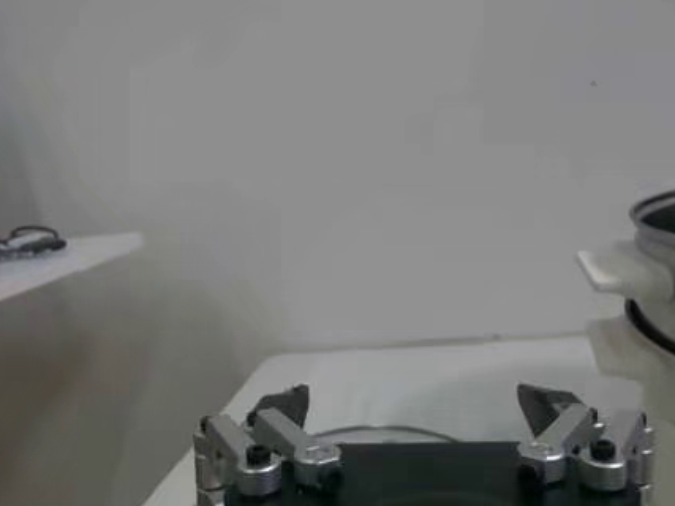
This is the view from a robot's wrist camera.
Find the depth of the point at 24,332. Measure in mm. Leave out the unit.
889
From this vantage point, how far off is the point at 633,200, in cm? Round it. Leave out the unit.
62
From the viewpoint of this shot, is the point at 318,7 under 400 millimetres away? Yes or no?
no
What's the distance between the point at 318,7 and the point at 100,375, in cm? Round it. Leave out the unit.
66
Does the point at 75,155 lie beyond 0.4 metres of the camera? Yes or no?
yes
